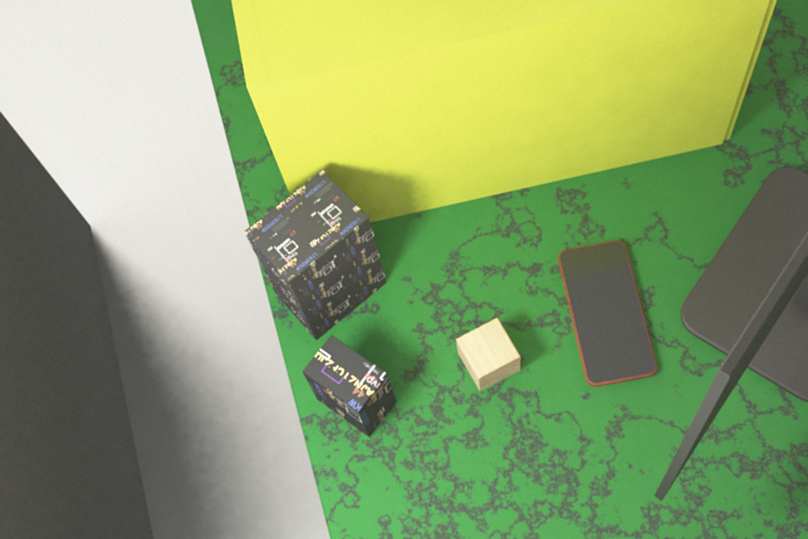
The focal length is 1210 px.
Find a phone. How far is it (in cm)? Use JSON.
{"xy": [607, 313], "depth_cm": 123.8}
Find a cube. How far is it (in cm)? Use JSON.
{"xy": [488, 354], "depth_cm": 119.2}
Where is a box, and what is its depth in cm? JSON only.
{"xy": [318, 253], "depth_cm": 111.6}
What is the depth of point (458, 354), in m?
1.243
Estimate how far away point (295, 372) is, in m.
1.251
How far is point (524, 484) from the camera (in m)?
1.187
